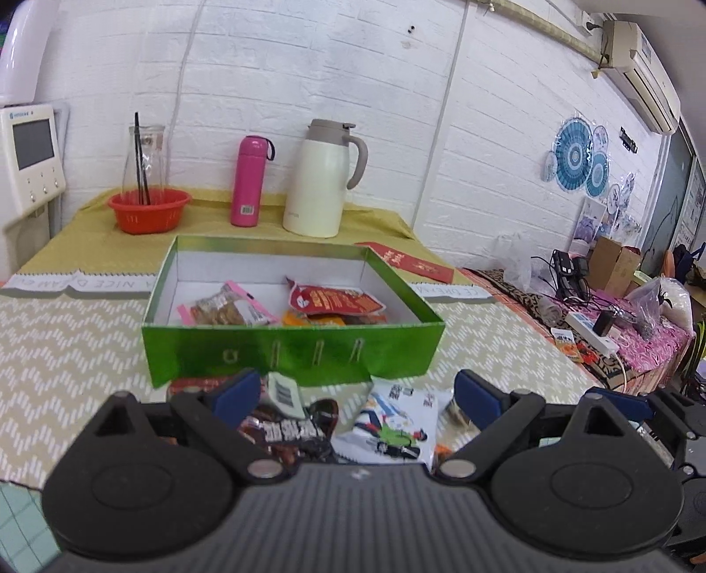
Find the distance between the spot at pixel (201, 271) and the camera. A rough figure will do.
about 409 mm
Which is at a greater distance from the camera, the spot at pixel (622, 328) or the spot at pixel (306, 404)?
the spot at pixel (622, 328)
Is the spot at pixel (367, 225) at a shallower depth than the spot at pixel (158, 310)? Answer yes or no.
no
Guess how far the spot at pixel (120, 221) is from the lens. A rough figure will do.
about 497 mm
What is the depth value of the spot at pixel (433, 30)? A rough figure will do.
about 666 mm
